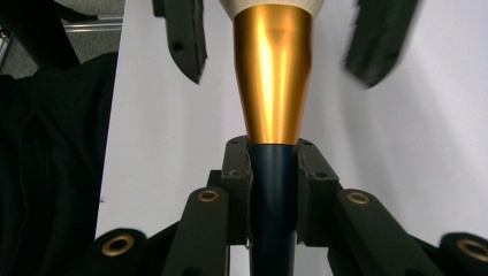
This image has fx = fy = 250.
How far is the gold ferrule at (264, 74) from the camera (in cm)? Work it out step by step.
Real size ≈ 2.4 cm
Endpoints: (236, 74), (309, 74)
Size in the image = 309 - 236 = 73 px
Depth = focal length · real size / size in the image = 250 · 2.4 / 73 = 8.2 cm
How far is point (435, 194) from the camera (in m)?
0.16
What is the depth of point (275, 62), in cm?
7.9
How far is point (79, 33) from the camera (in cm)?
89.5
